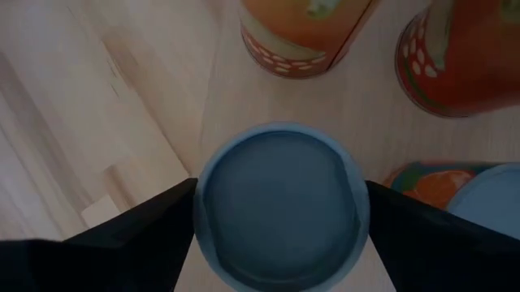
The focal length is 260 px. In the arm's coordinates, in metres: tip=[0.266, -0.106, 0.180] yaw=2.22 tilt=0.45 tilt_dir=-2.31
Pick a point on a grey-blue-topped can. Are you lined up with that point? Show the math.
Grey-blue-topped can: at (279, 206)
Going straight down, the gripper lands at: (286, 194)
Error right in the picture ≈ -0.002 m
Error up in the picture ≈ -0.003 m
Picture right, in the arm's axes = (cos(yaw), sin(yaw)) = (cos(2.22), sin(2.22)) = (-0.605, 0.797)
Picture up, in the arm's axes = (-sin(yaw), cos(yaw)) = (-0.797, -0.605)
Move = error right × picture right + error up × picture up = -0.002 × (-0.605, 0.797) + (-0.003) × (-0.797, -0.605) = (0.004, 0.000) m
Goal = tip + move = (0.266, -0.106) + (0.004, 0.000) = (0.270, -0.106) m
Length of the move = √(0.004² + 0.000²) = 0.004 m
Lined up (within 0.02 m)? 0.004 < 0.02, so yes
